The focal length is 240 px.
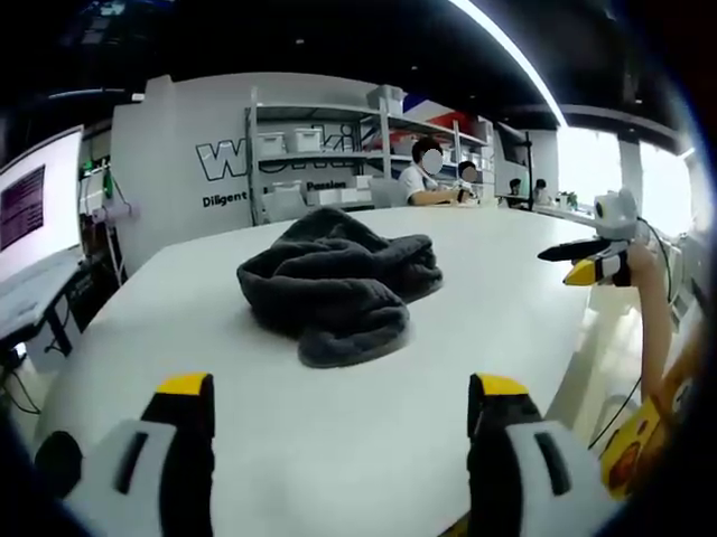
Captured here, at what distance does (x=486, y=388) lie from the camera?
8.1cm

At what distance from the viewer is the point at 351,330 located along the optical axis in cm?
24.2

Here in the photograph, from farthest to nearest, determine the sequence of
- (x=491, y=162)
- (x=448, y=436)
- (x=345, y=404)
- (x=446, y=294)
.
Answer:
(x=491, y=162) → (x=446, y=294) → (x=345, y=404) → (x=448, y=436)

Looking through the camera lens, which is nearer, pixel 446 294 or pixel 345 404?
pixel 345 404

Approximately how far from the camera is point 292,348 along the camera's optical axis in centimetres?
24.1

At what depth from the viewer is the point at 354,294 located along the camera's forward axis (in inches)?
9.77

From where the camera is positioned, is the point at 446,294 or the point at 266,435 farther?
the point at 446,294

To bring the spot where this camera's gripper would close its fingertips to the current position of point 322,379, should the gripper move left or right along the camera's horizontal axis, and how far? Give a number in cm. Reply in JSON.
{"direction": "left", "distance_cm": 2.5}

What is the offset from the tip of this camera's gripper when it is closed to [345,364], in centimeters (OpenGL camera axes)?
(-0.4, -4.0, -9.2)

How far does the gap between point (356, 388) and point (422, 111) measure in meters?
4.521

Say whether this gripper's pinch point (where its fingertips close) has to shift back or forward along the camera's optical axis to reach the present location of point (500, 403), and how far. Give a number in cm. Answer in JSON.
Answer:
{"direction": "back", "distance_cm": 5.6}

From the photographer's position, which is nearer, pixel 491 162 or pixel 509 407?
pixel 509 407

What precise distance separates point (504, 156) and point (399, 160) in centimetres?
157.9

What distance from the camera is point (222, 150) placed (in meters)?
2.055

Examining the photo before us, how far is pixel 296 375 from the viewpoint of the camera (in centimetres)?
20.2

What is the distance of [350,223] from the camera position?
370 millimetres

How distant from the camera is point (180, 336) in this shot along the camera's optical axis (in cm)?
25.3

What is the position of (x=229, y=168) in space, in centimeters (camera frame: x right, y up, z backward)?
(-134.6, 111.3, -216.3)

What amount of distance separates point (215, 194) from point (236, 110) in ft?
3.317

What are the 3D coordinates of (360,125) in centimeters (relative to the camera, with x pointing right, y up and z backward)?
(10.5, 199.6, -283.9)

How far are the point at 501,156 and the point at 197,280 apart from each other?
6107 millimetres

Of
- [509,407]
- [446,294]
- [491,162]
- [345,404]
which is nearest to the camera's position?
[509,407]

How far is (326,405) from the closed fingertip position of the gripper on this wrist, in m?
0.076

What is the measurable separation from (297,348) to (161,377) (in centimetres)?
16.7

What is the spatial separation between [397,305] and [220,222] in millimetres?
2586

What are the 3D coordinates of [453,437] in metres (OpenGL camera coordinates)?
(0.072, -0.120, -0.126)

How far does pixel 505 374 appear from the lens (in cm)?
17.3
